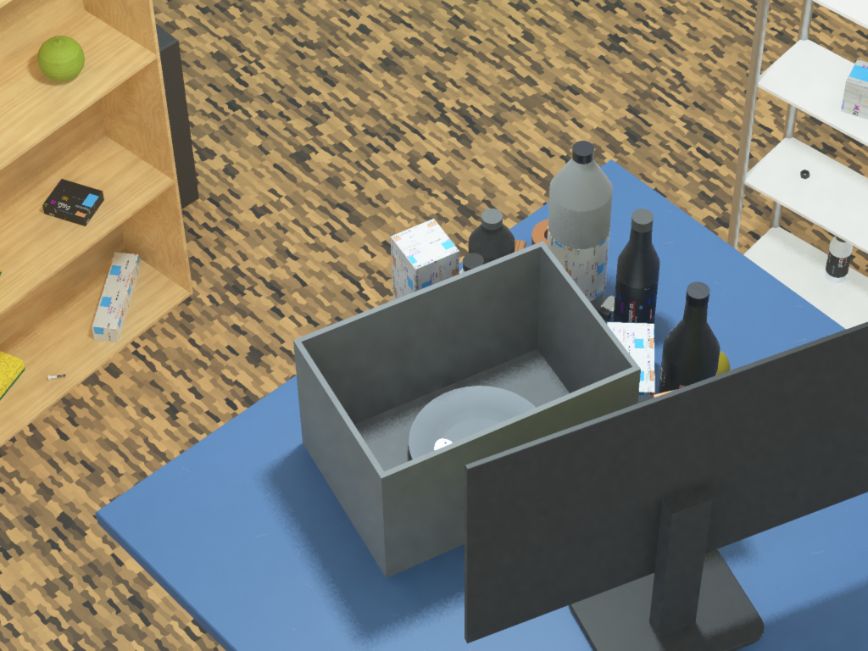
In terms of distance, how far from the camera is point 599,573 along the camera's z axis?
2.78 metres

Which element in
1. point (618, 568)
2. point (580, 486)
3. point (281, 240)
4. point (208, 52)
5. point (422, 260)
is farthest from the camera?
point (208, 52)

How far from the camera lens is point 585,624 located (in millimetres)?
2913

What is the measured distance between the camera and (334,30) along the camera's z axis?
15.968ft

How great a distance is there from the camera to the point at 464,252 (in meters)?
4.43

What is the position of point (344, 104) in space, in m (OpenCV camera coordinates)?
(-0.189, -0.466, 4.714)

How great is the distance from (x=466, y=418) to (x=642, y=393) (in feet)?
0.83

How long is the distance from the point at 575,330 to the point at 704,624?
0.44 meters

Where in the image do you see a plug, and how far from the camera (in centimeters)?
[607,308], 326.6 centimeters

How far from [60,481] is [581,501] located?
1.67 meters

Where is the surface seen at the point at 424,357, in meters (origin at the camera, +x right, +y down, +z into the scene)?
(-0.014, 0.044, 3.114)

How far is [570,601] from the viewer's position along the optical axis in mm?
2795

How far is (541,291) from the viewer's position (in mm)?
3130

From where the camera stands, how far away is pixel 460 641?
2910mm

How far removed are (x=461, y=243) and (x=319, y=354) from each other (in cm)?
147.9

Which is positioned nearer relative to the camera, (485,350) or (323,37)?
(485,350)

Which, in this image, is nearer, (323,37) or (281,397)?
(281,397)

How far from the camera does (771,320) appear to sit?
128.59 inches

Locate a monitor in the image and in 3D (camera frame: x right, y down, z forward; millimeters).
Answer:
(665, 502), at (281, 214, 2707)
